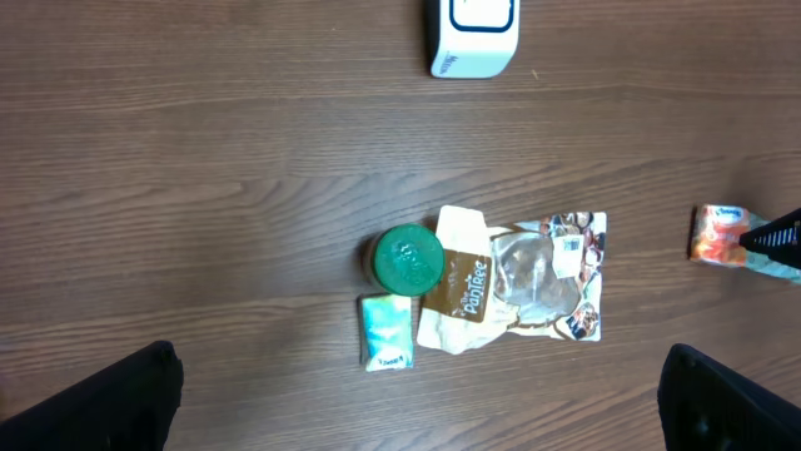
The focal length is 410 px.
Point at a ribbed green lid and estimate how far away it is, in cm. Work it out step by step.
Position in the image: (409, 252)
Edges: (408, 224), (408, 295)
Apparent size = 295 − 224 = 71 px
Physical size ≈ 6.3 cm
Distance from the camera = focal length × physical size ÷ apparent size = 410 × 6.3 ÷ 71 = 36.4 cm
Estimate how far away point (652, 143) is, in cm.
54.3
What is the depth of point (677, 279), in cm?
53.2
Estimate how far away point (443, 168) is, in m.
0.475
